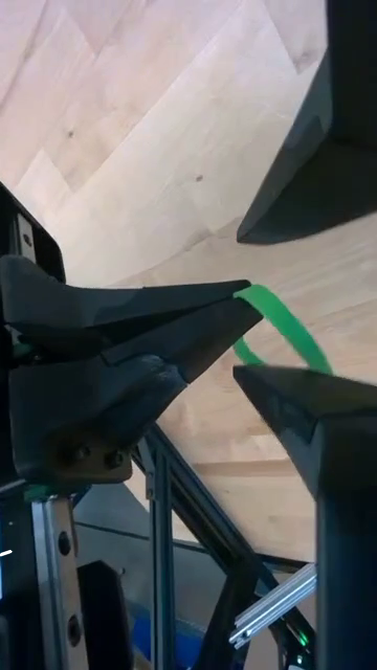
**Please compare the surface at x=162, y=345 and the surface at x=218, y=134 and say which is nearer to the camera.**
The surface at x=162, y=345.

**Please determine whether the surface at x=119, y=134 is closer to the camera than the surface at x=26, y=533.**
No.

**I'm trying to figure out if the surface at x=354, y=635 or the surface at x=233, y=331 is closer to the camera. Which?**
The surface at x=354, y=635.

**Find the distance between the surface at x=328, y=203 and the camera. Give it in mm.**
About 79 mm.

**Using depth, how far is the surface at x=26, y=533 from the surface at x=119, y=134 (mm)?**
About 258 mm.

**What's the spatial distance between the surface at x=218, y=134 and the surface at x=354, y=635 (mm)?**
About 245 mm.

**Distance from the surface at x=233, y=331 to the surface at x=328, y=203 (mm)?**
About 47 mm.

